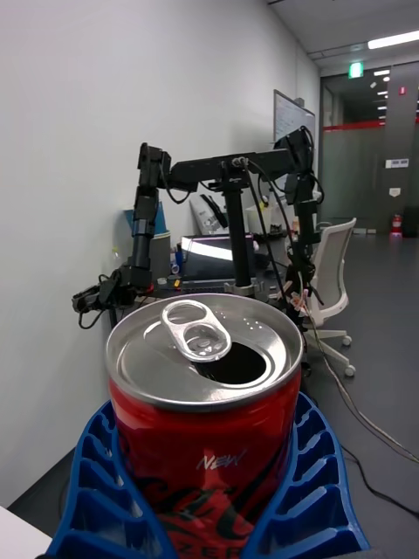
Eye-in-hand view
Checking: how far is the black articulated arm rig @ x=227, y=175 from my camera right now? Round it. Approximately 0.62 m.
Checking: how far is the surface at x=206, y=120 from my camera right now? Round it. Approximately 2.44 m.
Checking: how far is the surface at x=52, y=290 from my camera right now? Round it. Approximately 1.40 m.
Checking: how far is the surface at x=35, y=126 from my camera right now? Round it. Approximately 1.27 m.
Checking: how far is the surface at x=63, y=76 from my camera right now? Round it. Approximately 1.37 m.
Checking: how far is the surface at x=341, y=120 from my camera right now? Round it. Approximately 5.99 m.
